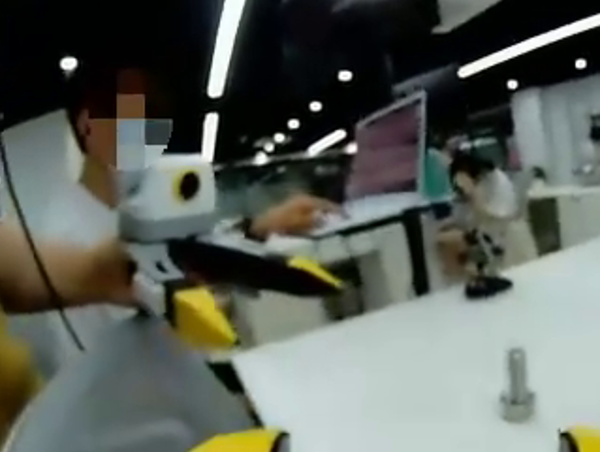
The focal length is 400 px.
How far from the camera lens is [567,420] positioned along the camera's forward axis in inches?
10.10

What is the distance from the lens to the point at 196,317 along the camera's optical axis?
247 mm

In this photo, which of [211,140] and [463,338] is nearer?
[463,338]

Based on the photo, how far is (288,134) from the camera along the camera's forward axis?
5.088 m

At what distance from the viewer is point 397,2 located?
0.942 m

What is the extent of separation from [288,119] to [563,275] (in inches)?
183.08

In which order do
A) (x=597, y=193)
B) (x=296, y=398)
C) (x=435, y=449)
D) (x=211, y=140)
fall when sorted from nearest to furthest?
1. (x=435, y=449)
2. (x=296, y=398)
3. (x=597, y=193)
4. (x=211, y=140)

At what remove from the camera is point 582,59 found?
369.6cm

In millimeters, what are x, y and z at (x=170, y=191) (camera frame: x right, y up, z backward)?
(-105, 28, -306)

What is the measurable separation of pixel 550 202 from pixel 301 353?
299.7 cm

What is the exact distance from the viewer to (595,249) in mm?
844

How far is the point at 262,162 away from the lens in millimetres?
5179

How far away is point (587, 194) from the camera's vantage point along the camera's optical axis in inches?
99.97

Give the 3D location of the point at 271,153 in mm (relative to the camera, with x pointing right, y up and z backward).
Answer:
(-390, 934, -5147)

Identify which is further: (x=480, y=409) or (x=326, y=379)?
(x=326, y=379)

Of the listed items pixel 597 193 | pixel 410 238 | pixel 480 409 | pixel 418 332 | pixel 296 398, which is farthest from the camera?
pixel 597 193

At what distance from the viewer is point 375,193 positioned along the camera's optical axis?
1026 millimetres

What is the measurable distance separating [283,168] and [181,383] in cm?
482.7

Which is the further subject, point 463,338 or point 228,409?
point 463,338

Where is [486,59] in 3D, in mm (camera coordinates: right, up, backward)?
(2108, 2078, -4136)

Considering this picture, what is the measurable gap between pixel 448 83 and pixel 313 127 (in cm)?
293.3

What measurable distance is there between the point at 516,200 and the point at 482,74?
11.049 feet

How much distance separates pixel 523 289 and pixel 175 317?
64.0 centimetres
